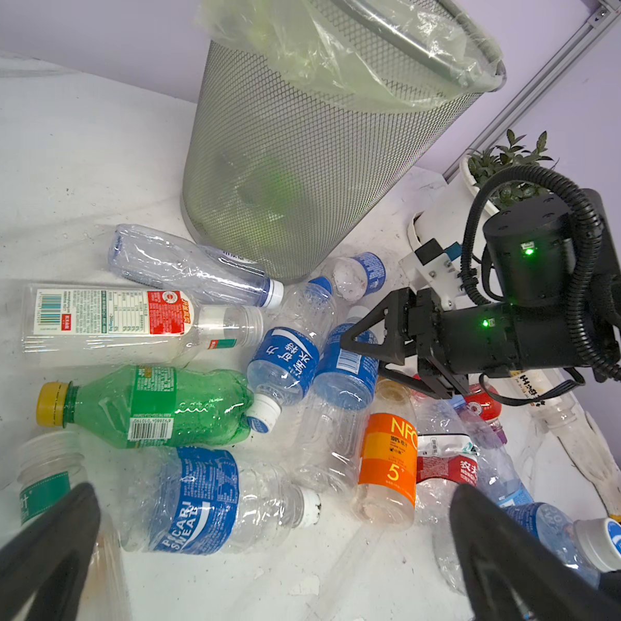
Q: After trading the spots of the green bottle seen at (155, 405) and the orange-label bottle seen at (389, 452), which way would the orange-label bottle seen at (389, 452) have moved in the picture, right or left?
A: Left.
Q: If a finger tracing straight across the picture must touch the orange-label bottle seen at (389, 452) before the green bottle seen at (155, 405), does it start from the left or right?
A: Right.
